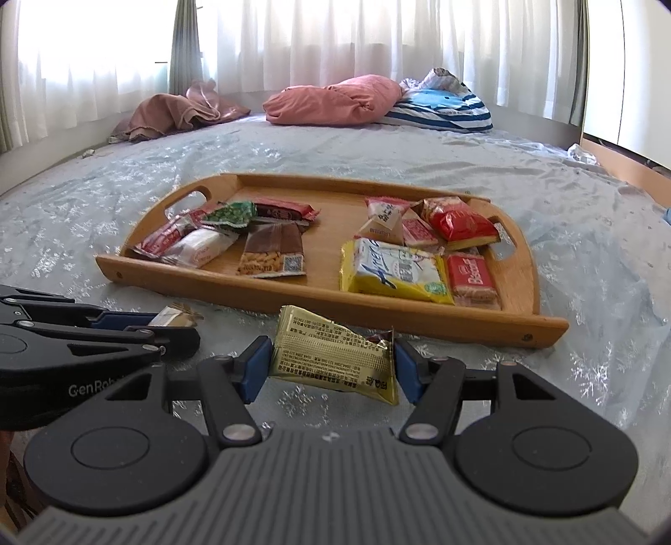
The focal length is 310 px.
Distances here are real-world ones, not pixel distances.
Distance from the point at (219,97) to the point at (149,223)? Tell me briefly.

59.8 inches or so.

Can you measure the point at (186,93) to the point at (239,189)? Tell me briefly.

Roughly 56.4 inches.

Based on this photo, what's the distance between the point at (355,101) and the point at (484,66)? Tell me briefly.

About 34.7 inches.

